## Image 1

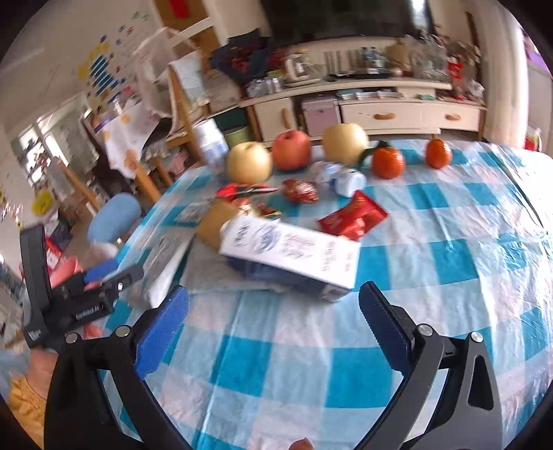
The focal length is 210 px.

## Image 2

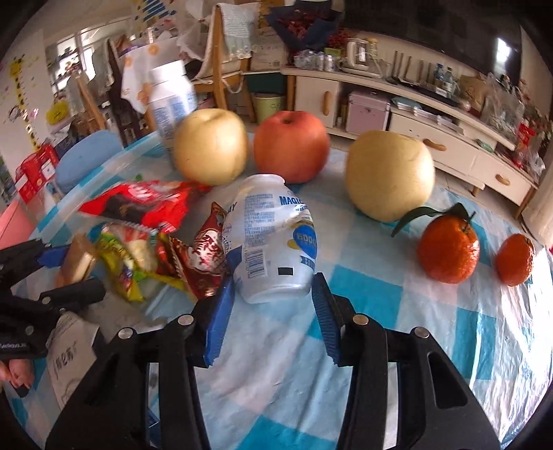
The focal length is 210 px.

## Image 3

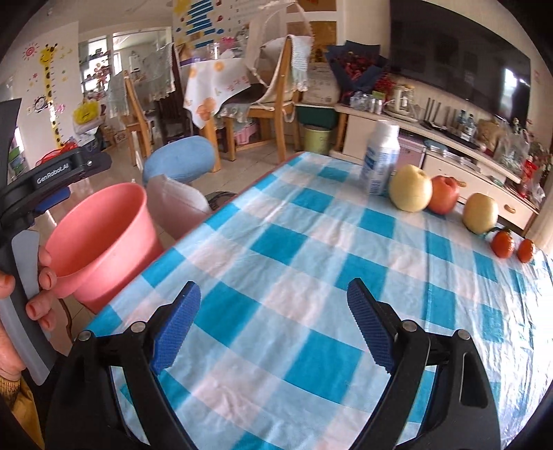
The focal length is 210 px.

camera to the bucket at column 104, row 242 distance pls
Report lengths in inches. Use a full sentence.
Along the camera's viewing axis, the bucket at column 104, row 242 is 12.6 inches out.
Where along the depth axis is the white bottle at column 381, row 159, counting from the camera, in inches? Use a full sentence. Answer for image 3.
The scene depth at the white bottle at column 381, row 159 is 12.1 inches.
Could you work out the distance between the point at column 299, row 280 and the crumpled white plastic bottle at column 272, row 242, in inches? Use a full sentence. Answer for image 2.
Between the point at column 299, row 280 and the crumpled white plastic bottle at column 272, row 242, the distance is 1.1 inches.
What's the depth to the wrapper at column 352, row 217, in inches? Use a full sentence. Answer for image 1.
Measured from the camera, the wrapper at column 352, row 217 is 9.0 inches away.
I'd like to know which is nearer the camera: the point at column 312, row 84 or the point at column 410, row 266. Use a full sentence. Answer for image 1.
Looking at the point at column 312, row 84 and the point at column 410, row 266, the camera sits closer to the point at column 410, row 266.
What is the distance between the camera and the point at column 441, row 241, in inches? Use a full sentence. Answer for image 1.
The point at column 441, row 241 is at a depth of 7.5 inches.
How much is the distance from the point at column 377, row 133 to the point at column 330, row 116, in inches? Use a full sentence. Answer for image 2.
A straight line from the point at column 377, row 133 to the point at column 330, row 116 would be 42.8 inches long.
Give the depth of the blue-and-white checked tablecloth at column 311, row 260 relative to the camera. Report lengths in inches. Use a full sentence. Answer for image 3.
The camera is separated from the blue-and-white checked tablecloth at column 311, row 260 by 9.7 inches.
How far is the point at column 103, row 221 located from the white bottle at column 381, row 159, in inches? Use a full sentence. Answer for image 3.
The estimated distance from the white bottle at column 381, row 159 to the point at column 103, row 221 is 20.1 inches.
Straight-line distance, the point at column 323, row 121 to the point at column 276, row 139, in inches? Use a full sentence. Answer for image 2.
The vector from the point at column 323, row 121 to the point at column 276, row 139 has a length of 43.0 inches.
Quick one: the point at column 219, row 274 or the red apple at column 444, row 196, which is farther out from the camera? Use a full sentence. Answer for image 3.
Checking the red apple at column 444, row 196 against the point at column 219, row 274, the farther from the camera turns out to be the red apple at column 444, row 196.
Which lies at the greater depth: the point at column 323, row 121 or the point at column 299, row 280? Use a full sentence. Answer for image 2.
As for the point at column 323, row 121 and the point at column 299, row 280, the farther away is the point at column 323, row 121.
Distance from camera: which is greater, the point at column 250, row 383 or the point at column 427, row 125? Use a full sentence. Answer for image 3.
As for the point at column 250, row 383 and the point at column 427, row 125, the farther away is the point at column 427, row 125.
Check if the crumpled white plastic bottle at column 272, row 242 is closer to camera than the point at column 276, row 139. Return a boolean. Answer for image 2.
true
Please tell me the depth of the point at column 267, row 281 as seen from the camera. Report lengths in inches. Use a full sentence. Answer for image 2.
Measured from the camera, the point at column 267, row 281 is 4.2 inches away.
